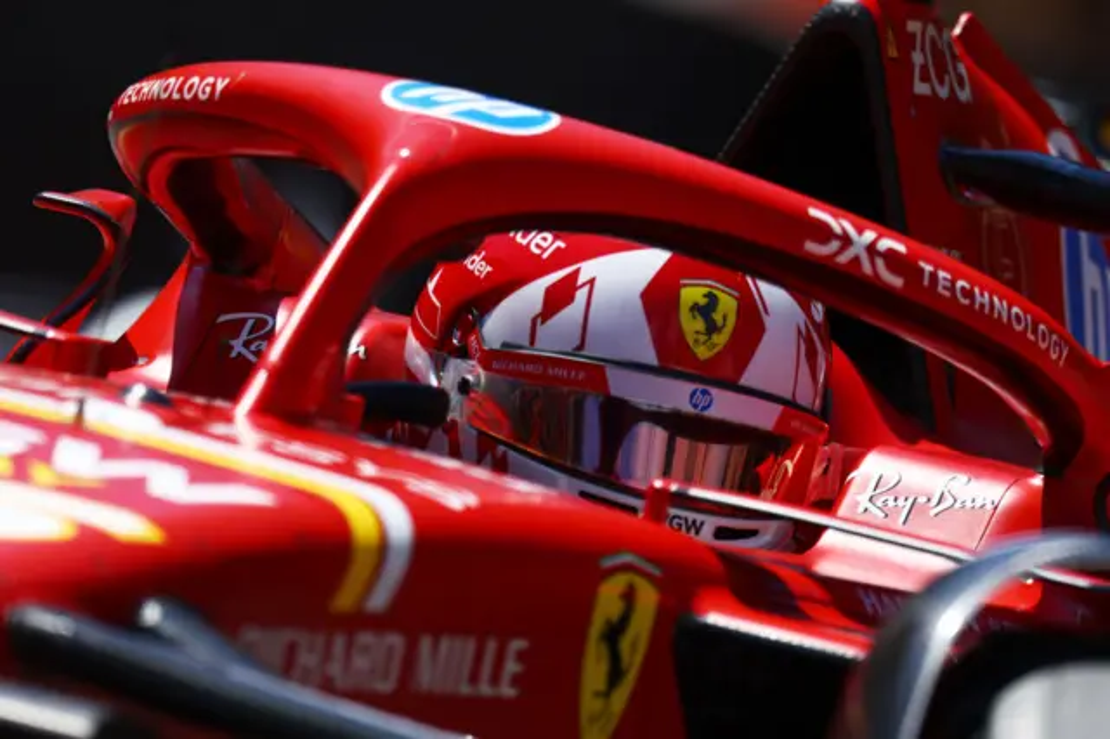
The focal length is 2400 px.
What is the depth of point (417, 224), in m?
1.223
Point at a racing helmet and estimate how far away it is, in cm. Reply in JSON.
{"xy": [623, 373], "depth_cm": 163.5}
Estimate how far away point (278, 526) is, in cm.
101.4
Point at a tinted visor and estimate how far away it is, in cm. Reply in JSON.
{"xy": [620, 436], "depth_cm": 162.6}
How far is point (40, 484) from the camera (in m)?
1.005
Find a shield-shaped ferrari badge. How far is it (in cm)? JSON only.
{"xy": [706, 316], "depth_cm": 168.0}
